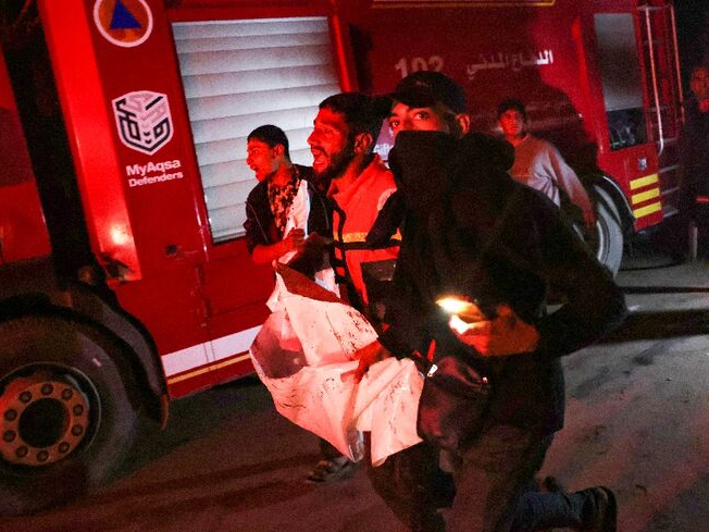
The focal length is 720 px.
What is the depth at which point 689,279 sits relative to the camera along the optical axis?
6.65m

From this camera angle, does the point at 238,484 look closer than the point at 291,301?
No

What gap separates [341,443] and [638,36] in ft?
19.1

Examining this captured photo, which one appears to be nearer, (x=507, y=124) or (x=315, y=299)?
(x=315, y=299)

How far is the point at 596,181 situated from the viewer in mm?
6261

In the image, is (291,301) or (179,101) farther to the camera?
(179,101)

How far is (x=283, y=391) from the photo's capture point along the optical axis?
281 centimetres

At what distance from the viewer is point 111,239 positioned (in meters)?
3.77

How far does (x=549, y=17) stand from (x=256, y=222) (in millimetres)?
3799

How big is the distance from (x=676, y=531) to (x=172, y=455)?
9.05 feet

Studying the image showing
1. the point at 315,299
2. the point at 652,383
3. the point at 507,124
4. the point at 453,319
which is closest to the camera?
the point at 453,319

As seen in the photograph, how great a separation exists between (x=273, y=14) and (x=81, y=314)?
6.70 feet

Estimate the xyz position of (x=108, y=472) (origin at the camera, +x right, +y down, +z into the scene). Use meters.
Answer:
(-1.32, 1.11, 3.88)

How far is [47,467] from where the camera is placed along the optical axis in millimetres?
3668

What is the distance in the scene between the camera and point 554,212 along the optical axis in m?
1.82

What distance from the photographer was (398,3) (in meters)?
4.89

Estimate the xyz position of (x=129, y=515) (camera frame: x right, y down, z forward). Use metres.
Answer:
(-1.12, 1.24, 3.61)

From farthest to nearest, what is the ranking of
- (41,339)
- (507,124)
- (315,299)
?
(507,124)
(41,339)
(315,299)

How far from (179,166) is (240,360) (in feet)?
3.79

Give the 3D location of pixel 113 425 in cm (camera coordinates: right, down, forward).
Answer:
(-128, 85, 384)

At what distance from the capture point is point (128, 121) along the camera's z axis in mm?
3697

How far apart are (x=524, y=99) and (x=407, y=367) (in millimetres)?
4156

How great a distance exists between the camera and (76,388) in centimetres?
369
